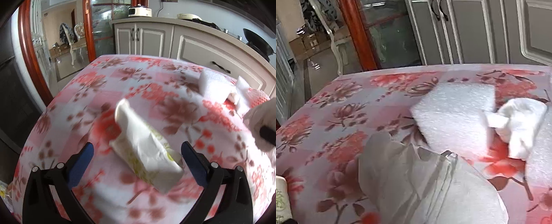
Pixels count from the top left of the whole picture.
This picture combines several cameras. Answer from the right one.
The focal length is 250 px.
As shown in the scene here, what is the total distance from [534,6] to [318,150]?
23.69 inches

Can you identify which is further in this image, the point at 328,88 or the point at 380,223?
the point at 328,88

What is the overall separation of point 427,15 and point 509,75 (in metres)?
0.883

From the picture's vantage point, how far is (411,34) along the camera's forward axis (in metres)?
1.649

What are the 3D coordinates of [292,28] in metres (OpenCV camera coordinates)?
(-2.545, -1.853, 4.677)

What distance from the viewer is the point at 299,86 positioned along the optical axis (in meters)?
3.066

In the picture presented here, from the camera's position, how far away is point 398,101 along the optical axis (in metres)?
0.383

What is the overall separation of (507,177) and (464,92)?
0.303 feet

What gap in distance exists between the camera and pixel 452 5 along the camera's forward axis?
936 mm

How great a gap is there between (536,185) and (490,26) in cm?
70.9

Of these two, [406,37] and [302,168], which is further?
[406,37]

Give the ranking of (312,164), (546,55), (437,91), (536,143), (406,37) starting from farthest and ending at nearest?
1. (406,37)
2. (546,55)
3. (312,164)
4. (437,91)
5. (536,143)

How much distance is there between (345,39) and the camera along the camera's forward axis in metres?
2.528

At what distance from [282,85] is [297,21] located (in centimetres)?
304.2

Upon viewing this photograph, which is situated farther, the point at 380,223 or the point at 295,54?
the point at 295,54

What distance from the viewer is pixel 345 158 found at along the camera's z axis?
0.297 meters

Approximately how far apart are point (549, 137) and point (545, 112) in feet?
0.111

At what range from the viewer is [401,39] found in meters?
1.657

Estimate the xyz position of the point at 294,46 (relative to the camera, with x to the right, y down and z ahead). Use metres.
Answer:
(-2.405, -1.414, 4.594)

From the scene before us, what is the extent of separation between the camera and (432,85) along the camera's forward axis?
39.9 cm

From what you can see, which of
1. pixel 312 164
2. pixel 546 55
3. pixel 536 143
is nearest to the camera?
pixel 536 143

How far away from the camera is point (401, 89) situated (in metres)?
0.419

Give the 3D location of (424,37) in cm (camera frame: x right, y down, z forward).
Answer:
(4.6, -39.5, 129.9)
